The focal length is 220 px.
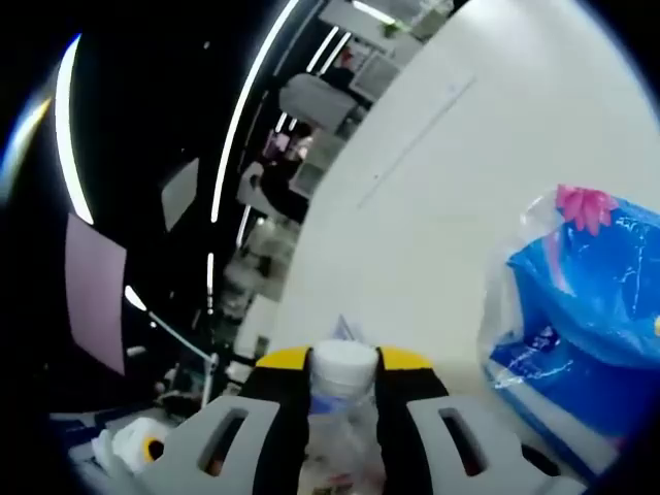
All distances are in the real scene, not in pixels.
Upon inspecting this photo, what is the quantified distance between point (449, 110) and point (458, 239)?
197mm

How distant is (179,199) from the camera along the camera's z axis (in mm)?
2642

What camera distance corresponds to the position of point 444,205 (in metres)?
0.175

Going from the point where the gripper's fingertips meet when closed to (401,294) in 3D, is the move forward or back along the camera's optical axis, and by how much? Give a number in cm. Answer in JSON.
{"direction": "forward", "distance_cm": 5.4}

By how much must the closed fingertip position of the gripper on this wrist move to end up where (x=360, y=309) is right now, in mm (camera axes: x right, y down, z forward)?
(10, 9, 105)

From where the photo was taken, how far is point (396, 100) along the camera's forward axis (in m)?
0.470

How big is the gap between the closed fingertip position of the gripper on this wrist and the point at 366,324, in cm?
8.4

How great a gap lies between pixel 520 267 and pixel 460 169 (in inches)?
5.55

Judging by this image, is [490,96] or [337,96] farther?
[337,96]

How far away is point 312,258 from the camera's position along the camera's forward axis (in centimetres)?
52.2

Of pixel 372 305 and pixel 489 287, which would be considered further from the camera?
pixel 372 305

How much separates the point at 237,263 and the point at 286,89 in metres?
4.408

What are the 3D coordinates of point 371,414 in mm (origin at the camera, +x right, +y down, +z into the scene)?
(24, 127, 134)

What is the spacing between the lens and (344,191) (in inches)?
20.63

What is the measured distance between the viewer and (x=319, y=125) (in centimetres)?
174.9

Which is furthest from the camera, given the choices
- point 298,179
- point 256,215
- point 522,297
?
point 256,215

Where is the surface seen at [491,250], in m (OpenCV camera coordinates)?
(0.096, -0.001, 0.115)

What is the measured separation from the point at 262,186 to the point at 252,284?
9.451 feet

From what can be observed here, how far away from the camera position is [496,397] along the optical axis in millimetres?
70

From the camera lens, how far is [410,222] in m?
0.215

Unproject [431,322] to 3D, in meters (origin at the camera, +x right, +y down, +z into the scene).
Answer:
(0.064, 0.050, 0.138)

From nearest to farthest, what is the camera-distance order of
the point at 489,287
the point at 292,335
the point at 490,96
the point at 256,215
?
1. the point at 489,287
2. the point at 490,96
3. the point at 292,335
4. the point at 256,215

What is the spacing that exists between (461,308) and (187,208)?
4.025m

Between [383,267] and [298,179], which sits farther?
[298,179]

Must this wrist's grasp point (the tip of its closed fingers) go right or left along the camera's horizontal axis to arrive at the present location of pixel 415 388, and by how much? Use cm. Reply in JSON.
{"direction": "right", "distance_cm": 1.7}

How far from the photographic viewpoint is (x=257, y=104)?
12.872 ft

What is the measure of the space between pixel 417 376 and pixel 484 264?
0.084 meters
